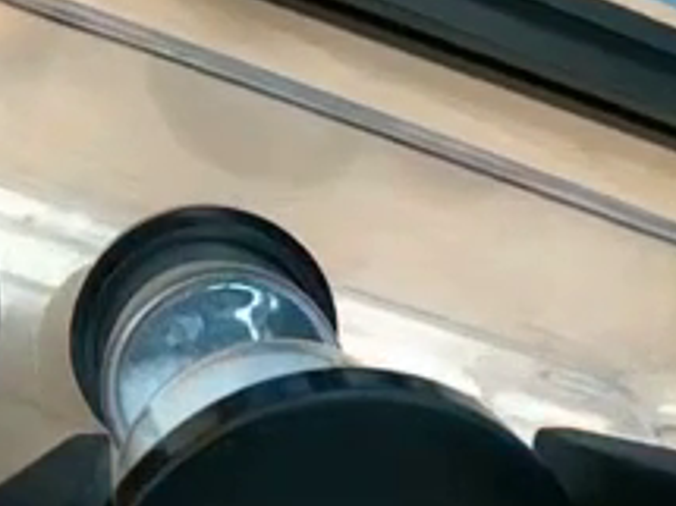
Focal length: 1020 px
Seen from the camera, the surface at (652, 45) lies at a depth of 24.9 cm.
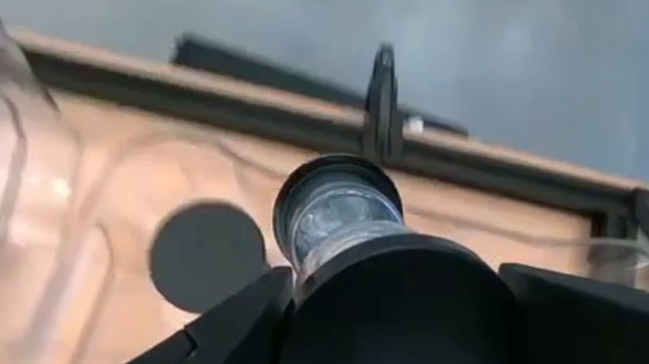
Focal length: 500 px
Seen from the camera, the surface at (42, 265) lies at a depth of 30.2 cm.
